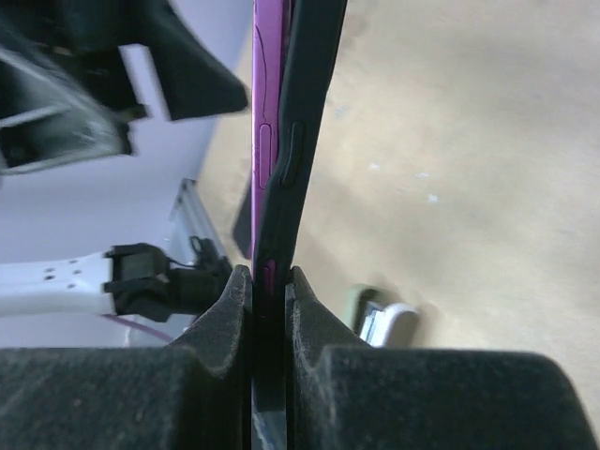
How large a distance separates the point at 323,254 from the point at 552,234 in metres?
0.20

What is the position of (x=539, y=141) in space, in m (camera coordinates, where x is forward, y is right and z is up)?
(0.244, 0.138, 0.049)

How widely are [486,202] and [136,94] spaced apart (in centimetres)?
23.4

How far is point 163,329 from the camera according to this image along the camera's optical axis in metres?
0.76

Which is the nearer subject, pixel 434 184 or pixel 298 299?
pixel 298 299

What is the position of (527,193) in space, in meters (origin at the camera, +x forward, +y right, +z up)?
(0.245, 0.132, 0.018)

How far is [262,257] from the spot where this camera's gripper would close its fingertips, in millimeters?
44

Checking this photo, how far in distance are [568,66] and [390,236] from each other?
6.13 inches

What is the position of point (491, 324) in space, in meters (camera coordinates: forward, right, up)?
(0.249, 0.114, -0.060)

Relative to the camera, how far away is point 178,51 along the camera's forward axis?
0.23 m

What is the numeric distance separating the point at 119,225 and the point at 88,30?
0.60 m

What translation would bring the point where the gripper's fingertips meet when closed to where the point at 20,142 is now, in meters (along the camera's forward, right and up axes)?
(0.041, -0.126, 0.058)

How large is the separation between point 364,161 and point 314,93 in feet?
0.94

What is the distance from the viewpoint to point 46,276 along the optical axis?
44.5 cm

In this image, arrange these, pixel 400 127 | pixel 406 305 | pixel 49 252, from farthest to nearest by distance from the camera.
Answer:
pixel 49 252, pixel 400 127, pixel 406 305

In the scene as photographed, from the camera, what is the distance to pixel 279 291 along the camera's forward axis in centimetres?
11.0

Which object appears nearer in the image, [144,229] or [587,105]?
[587,105]

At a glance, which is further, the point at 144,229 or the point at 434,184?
the point at 144,229

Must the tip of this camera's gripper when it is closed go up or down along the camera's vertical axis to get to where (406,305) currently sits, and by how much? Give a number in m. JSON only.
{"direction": "down", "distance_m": 0.038}

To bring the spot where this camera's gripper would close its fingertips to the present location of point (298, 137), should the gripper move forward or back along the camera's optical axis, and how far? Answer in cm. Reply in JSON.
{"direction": "back", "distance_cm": 5.8}

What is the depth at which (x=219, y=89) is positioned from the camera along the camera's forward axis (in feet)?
0.74

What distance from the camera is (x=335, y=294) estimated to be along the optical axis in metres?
0.37

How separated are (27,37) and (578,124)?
0.28 m

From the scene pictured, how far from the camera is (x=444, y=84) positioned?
30.8 centimetres

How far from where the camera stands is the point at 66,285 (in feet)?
1.46

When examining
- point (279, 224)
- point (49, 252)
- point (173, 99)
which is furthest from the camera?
point (49, 252)

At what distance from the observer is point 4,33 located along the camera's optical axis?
16.4 centimetres
